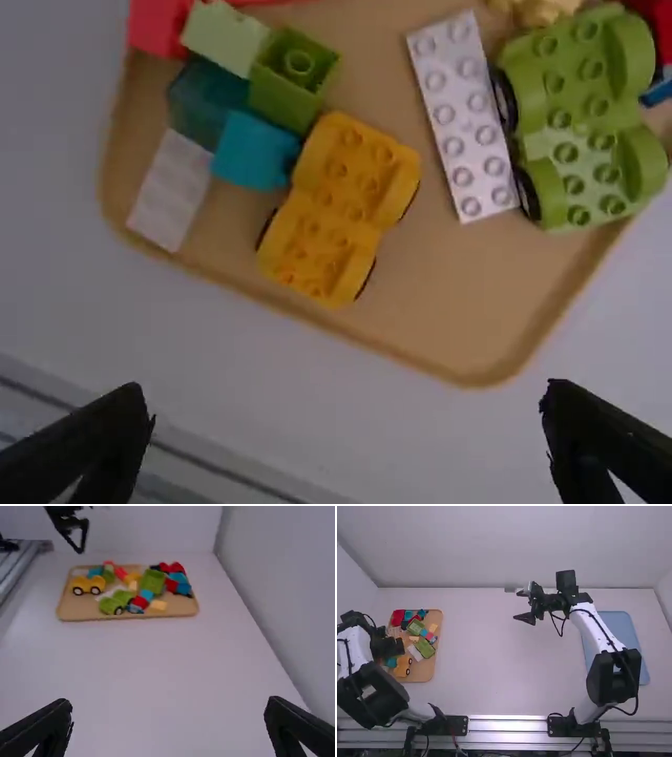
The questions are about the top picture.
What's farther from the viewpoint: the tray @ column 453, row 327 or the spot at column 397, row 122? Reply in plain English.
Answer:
Depth comparison of the tray @ column 453, row 327 and the spot at column 397, row 122: the farther is the tray @ column 453, row 327.
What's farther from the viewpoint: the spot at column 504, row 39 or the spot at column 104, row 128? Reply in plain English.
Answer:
Depth comparison of the spot at column 504, row 39 and the spot at column 104, row 128: the farther is the spot at column 104, row 128.
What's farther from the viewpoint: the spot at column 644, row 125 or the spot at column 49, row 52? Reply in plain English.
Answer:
Depth comparison of the spot at column 644, row 125 and the spot at column 49, row 52: the farther is the spot at column 49, row 52.
